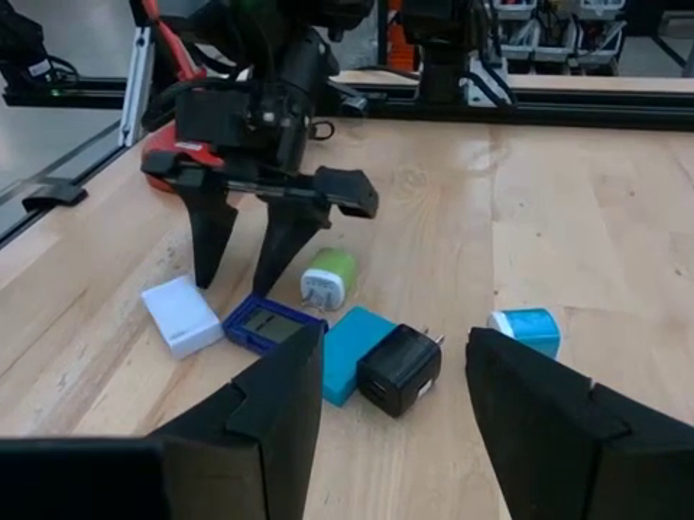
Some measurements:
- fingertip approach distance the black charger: 12.1 cm
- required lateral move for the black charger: right
